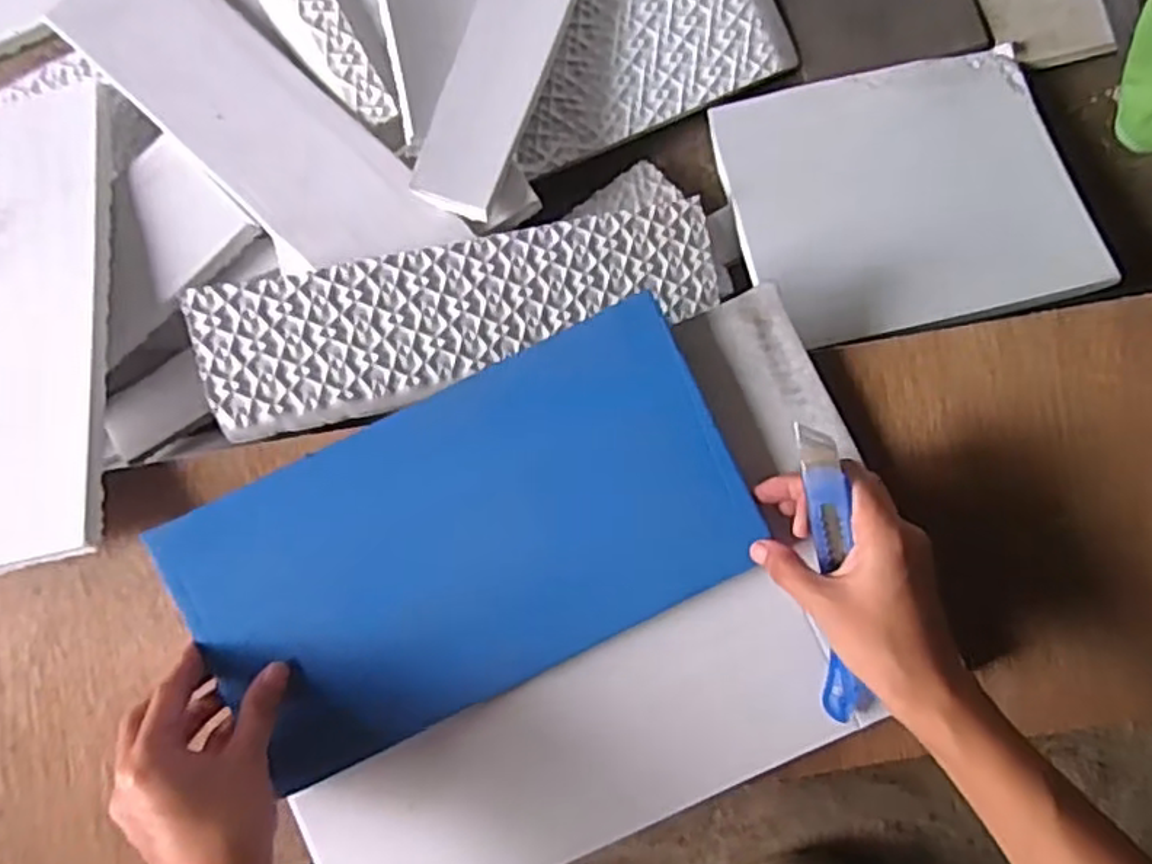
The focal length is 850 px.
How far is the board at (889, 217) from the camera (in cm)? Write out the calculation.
Endpoints: (737, 237), (1068, 171)
Real span ≈ 20.2 cm
Span in the image = √((1068 - 737)² + (237 - 171)²) = 338 px
Distance = focal length × real span / span in the image = 850 × 20.2 / 338 = 50.8 cm
